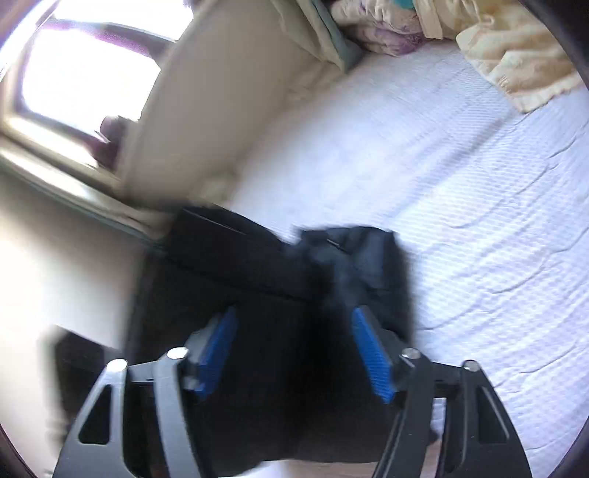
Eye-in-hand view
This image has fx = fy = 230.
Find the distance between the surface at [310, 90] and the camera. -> 0.589 m.
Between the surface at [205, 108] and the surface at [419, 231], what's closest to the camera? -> The surface at [419, 231].
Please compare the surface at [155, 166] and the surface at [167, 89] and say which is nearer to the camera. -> The surface at [167, 89].
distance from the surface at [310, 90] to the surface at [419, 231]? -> 0.628 m.
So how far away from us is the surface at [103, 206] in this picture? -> 0.816 m.
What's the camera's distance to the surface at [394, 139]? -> 0.269 m.
